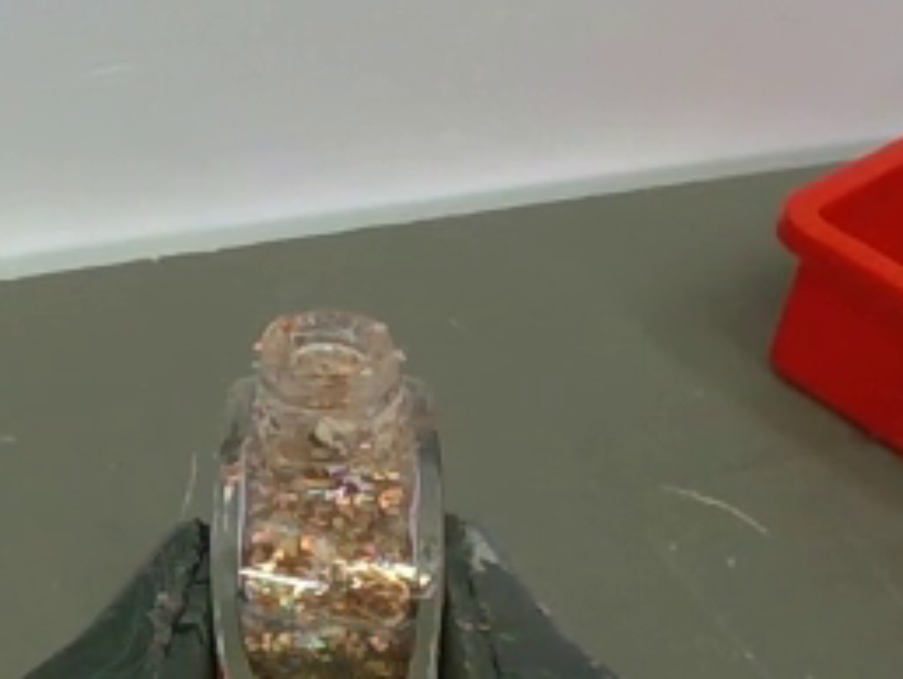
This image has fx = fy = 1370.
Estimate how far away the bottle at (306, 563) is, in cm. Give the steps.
Actual size ≈ 2.0 cm
Edge pixels: (215, 563), (442, 563)
Apparent size = 442 - 215 = 227 px
Distance from the camera = focal length × actual size / apparent size = 1370 × 2.0 / 227 = 12.1 cm
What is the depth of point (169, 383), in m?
0.530
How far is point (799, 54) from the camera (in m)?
0.726
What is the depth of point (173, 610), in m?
0.118
